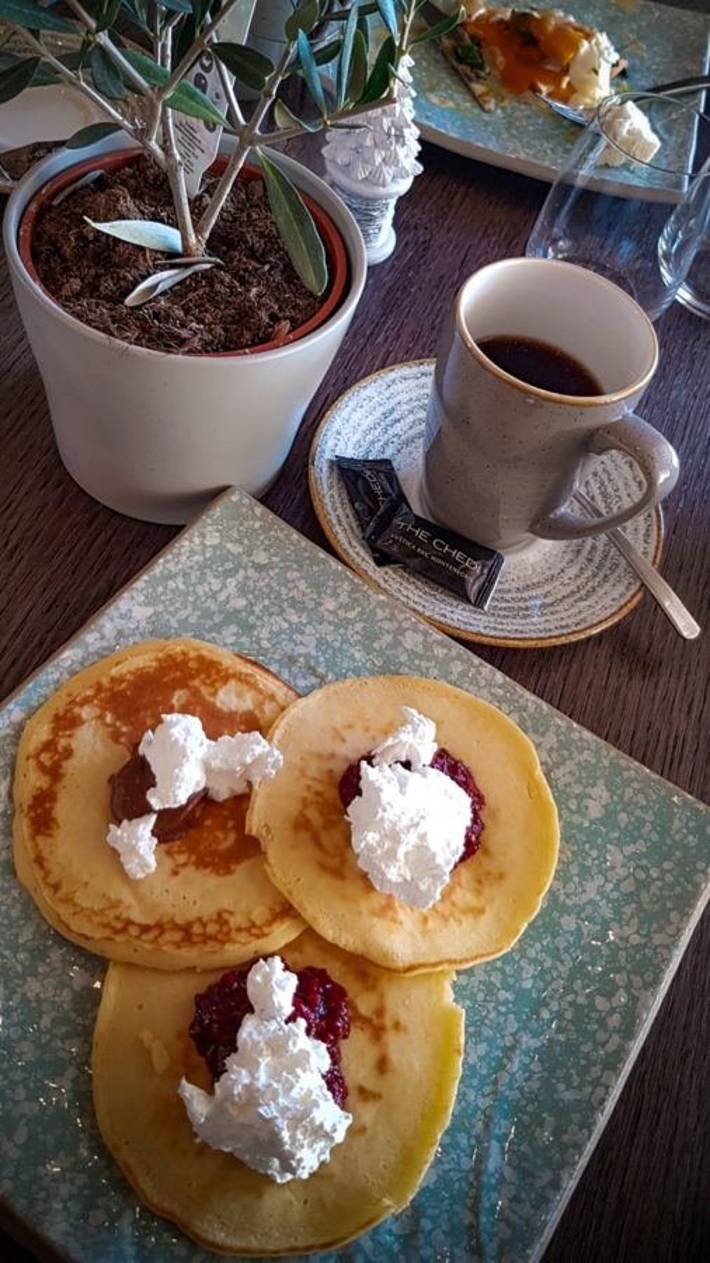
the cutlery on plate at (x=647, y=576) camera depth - 0.53 meters
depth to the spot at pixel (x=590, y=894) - 0.45 meters
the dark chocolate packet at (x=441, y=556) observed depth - 0.52 meters
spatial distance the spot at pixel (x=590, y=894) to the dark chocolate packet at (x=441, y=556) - 0.14 meters
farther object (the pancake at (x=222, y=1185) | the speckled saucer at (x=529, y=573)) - the speckled saucer
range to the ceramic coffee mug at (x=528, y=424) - 0.47 meters
